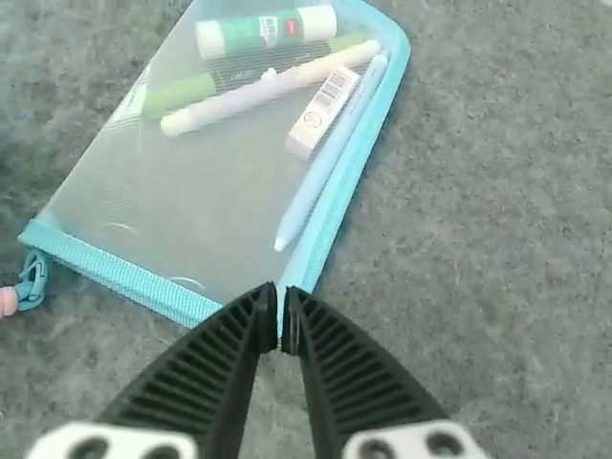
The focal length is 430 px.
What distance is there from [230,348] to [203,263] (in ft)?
0.399

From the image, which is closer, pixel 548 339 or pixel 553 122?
pixel 548 339

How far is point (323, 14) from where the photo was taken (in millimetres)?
257

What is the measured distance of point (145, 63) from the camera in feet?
0.794

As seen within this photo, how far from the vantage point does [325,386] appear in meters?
0.090

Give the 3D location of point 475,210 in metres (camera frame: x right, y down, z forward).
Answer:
(0.095, -0.011, 0.257)

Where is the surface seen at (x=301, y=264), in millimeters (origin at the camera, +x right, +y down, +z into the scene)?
(-7, 17, 210)

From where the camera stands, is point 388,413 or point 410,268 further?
point 410,268

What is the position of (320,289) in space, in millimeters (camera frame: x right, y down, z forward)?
(3, 31, 222)

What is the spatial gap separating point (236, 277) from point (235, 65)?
123 mm

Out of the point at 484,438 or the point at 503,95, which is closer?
the point at 484,438

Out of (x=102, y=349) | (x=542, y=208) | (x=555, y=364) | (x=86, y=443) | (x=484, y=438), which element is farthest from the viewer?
(x=542, y=208)

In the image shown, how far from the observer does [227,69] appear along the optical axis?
9.70 inches

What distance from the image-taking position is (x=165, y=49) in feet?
0.806

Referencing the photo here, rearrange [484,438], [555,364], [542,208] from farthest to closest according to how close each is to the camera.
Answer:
1. [542,208]
2. [555,364]
3. [484,438]

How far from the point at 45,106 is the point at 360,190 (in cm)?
17.1

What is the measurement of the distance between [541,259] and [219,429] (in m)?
0.232

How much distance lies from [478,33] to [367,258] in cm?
18.9

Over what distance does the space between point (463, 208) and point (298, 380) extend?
136mm

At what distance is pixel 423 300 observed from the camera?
0.761ft

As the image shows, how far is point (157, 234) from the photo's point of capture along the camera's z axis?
0.214m

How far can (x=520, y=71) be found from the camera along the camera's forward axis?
0.300 m

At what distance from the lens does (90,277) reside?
197mm
